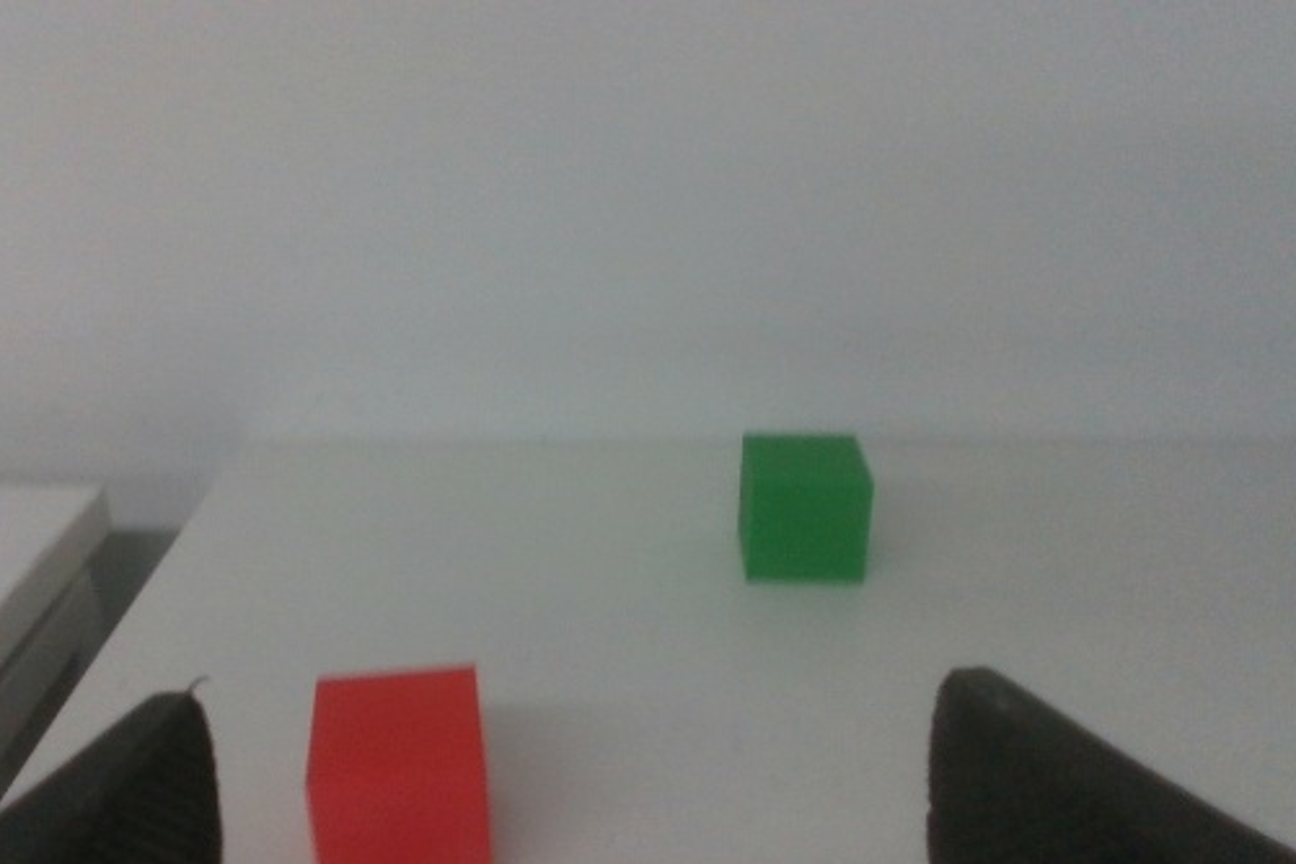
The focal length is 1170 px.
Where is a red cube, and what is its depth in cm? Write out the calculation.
Position in the image: (394, 766)
Edge pixels: (308, 797), (486, 781)
Size in the image = √((486 - 308)² + (797 - 781)²) = 179 px
Physical size ≈ 4.9 cm
Depth = focal length · physical size / size in the image = 1170 · 4.9 / 179 = 32.0 cm
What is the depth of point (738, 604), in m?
0.492
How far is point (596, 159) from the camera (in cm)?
57.3
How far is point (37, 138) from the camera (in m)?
0.581
